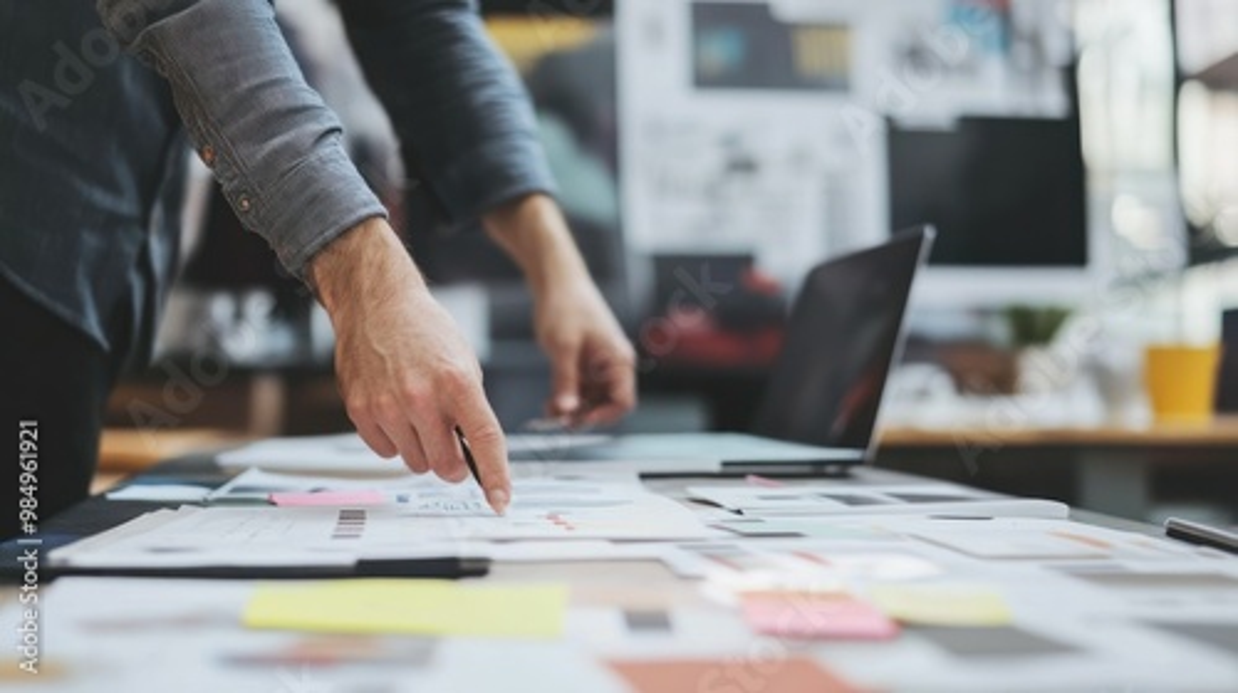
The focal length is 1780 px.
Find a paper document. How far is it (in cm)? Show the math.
Pixel: (872, 503)
Endpoints: (689, 493), (1065, 508)
Size in pixels = sqrt((1065 - 689)^2 + (508 - 493)^2) = 376 px
Physical size: about 23.0 cm
Depth = focal length * physical size / size in pixels = 1780 * 23.0 / 376 = 108.9 cm
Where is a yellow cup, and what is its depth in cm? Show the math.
Pixel: (1182, 382)
Endpoints: (1179, 345), (1182, 421)
Size in pixels = sqrt((1182 - 1179)^2 + (421 - 345)^2) = 76 px
Physical size: about 9.8 cm
Depth = focal length * physical size / size in pixels = 1780 * 9.8 / 76 = 229.5 cm
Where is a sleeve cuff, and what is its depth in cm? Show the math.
Pixel: (318, 206)
Endpoints: (278, 256), (352, 164)
Size in pixels = sqrt((352 - 278)^2 + (256 - 164)^2) = 118 px
Physical size: about 6.8 cm
Depth = focal length * physical size / size in pixels = 1780 * 6.8 / 118 = 102.6 cm
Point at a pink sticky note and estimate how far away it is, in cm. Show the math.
Pixel: (818, 617)
Endpoints: (744, 610), (897, 624)
Size in pixels = sqrt((897 - 744)^2 + (624 - 610)^2) = 154 px
Physical size: about 6.7 cm
Depth = focal length * physical size / size in pixels = 1780 * 6.7 / 154 = 77.4 cm
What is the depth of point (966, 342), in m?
2.524
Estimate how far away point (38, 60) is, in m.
1.183
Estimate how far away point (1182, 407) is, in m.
2.266
